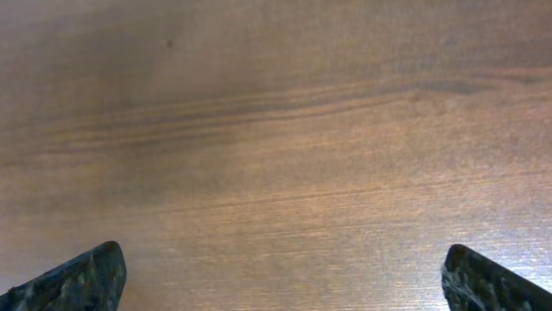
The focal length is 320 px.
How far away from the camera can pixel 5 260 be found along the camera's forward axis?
1.085 ft

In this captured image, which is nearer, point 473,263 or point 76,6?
point 473,263

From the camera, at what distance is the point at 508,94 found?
26.3 cm

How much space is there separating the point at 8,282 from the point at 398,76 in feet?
1.391

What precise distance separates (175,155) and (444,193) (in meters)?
0.242

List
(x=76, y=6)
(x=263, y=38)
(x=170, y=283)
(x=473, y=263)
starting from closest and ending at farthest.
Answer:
1. (x=473, y=263)
2. (x=170, y=283)
3. (x=263, y=38)
4. (x=76, y=6)

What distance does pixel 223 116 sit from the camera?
1.020 ft

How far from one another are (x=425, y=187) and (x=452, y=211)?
0.027 m

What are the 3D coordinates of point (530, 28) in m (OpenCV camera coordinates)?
(0.221, -0.110, 0.269)

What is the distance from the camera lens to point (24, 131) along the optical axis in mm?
354

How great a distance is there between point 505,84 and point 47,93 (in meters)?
0.456

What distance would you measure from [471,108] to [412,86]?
5.2 centimetres

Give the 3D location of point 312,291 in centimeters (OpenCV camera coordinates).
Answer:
(3.1, 11.2, 26.8)

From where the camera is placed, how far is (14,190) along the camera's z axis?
1.126 ft

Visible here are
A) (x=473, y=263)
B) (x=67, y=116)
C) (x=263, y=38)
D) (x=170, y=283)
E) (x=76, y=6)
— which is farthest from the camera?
(x=76, y=6)

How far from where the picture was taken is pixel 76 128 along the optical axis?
34.2 cm

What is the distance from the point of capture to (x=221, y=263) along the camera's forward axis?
28.7 centimetres

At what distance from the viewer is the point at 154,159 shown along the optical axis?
317mm

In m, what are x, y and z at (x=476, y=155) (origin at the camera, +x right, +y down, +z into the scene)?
(0.166, 0.000, 0.261)

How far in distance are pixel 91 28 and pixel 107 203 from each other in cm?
19.9

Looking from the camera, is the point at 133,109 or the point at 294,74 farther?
the point at 133,109

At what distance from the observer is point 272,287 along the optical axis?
10.85 inches

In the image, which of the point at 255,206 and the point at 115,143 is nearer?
the point at 255,206
